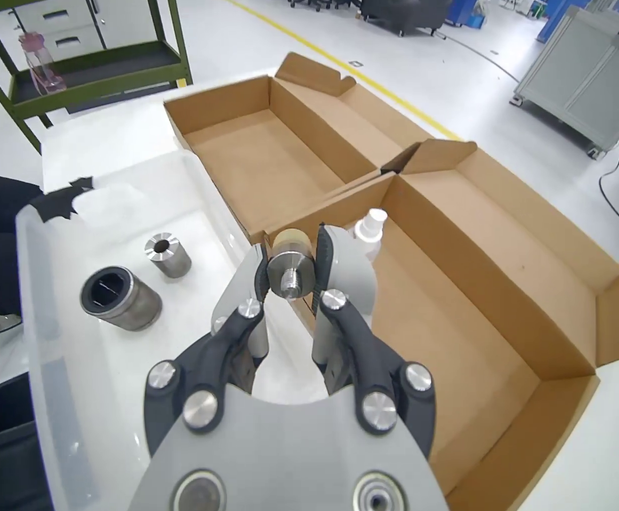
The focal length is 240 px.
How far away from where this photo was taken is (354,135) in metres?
0.397

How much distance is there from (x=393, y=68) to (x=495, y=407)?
255.8 centimetres

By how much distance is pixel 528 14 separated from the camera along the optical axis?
137.73 inches

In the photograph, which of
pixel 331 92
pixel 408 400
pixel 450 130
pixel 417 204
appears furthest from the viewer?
pixel 450 130

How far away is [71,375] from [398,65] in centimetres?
277.0

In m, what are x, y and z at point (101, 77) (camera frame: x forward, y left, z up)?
(0.830, 0.836, 0.711)

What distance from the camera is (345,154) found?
1.218 feet

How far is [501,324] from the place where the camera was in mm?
296

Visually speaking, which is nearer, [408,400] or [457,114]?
[408,400]

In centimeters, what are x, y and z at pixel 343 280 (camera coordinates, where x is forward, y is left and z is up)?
(10.1, -1.3, -1.0)

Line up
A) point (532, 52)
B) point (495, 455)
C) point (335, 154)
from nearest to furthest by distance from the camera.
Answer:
point (495, 455) → point (335, 154) → point (532, 52)

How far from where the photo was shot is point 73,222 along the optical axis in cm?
25.8

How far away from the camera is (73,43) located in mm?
1112

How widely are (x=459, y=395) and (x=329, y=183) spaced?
0.336 meters

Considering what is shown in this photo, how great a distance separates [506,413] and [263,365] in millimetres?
277

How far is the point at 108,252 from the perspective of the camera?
1.008 ft

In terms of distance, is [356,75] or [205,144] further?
[356,75]

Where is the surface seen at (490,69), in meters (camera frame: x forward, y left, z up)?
(2.232, -1.848, 1.883)

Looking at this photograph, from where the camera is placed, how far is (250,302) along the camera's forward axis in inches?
3.47

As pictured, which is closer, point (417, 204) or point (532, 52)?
point (417, 204)

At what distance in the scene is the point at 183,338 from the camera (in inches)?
10.59

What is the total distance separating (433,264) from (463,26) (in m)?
4.613

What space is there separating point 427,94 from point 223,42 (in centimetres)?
185.5
